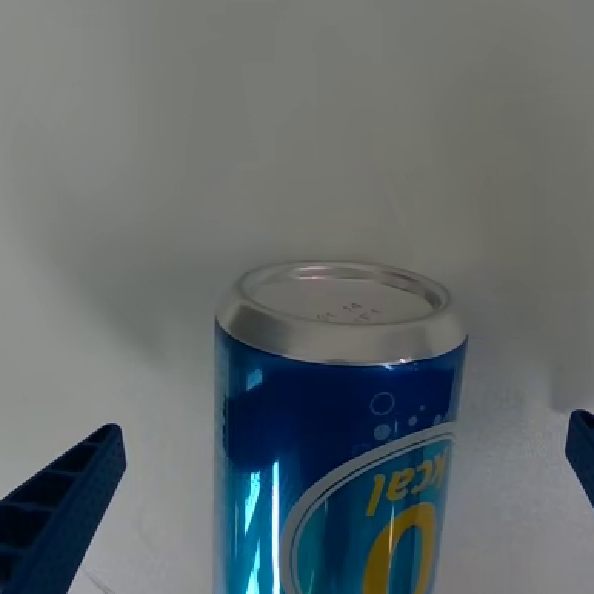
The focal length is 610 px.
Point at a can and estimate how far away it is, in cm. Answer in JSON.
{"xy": [342, 507], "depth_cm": 11.1}
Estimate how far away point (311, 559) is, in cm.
11.4
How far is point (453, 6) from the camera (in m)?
0.134
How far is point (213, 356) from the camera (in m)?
0.167
